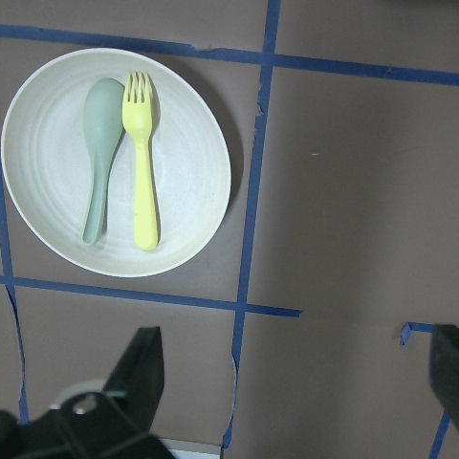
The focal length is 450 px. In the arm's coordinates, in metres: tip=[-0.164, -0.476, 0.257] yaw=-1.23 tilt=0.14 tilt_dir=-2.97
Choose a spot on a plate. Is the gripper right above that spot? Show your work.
Plate: pixel (45, 163)
Spot straight below the gripper: (288, 175)
Offset right in the picture ≈ -0.218 m
Offset up in the picture ≈ 0.015 m
Picture right, in the arm's axes = (cos(yaw), sin(yaw)) = (cos(-1.23), sin(-1.23)) = (0.334, -0.942)
Picture up, in the arm's axes = (-sin(yaw), cos(yaw)) = (0.942, 0.334)
Move = offset right × picture right + offset up × picture up = -0.218 × (0.334, -0.942) + 0.015 × (0.942, 0.334) = (-0.059, 0.210) m
New position = tip + move = (-0.164, -0.476) + (-0.059, 0.210) = (-0.223, -0.266) m
Length of the move = √((-0.059)² + 0.210²) = 0.218 m
Lined up (within 0.02 m)? 0.218 ≥ 0.02, so no
